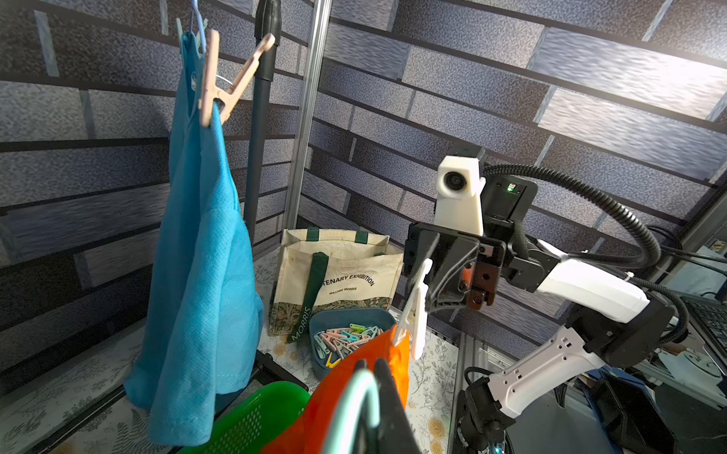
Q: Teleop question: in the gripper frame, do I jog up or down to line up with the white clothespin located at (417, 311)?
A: down
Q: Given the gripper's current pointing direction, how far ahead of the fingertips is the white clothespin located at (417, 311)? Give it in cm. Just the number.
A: 8.4
